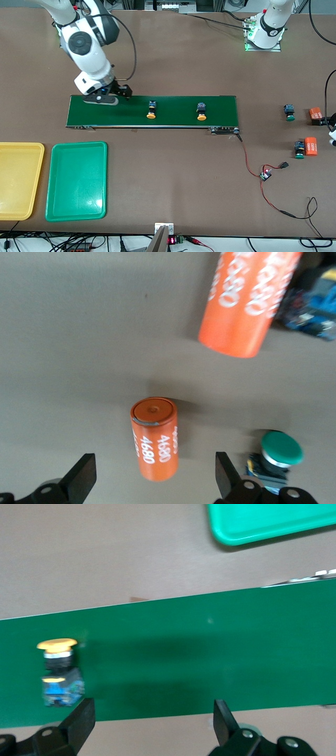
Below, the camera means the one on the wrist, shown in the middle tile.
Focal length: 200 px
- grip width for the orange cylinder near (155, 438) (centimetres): 4.3
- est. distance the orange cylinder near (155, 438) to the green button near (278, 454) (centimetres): 11.9
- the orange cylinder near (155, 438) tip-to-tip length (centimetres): 9.1
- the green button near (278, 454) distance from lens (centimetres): 19.3
